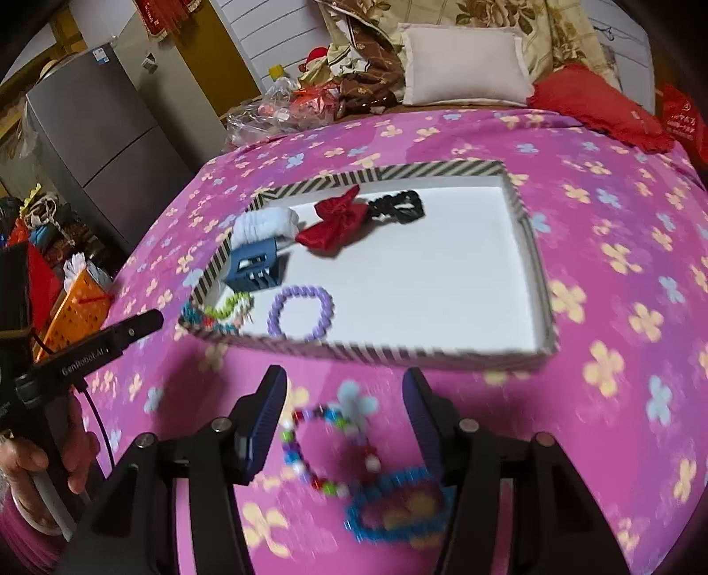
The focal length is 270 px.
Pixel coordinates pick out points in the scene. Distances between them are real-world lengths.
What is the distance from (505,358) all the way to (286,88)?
1067 millimetres

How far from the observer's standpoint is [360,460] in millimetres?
157

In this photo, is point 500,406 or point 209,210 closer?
point 500,406

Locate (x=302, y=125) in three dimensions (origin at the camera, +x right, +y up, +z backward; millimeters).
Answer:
(-124, 569, -731)

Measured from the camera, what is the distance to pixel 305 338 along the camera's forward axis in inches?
9.00

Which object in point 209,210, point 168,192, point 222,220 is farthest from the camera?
point 168,192

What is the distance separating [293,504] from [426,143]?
0.460 m

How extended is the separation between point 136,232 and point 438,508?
1.471 meters

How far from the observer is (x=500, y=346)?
16.6 centimetres

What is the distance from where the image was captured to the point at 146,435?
0.064 meters

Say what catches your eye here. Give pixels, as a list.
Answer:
- multicoloured bead bracelet (310, 447)
- blue bracelet (398, 509)

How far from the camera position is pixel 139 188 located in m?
0.980

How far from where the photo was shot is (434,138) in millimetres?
346

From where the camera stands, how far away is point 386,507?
132 mm

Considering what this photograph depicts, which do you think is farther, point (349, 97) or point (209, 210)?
point (349, 97)

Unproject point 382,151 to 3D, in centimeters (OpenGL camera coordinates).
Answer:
(6.4, 23.3, -36.7)

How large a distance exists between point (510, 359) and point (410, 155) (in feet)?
1.046

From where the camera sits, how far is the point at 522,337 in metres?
0.163
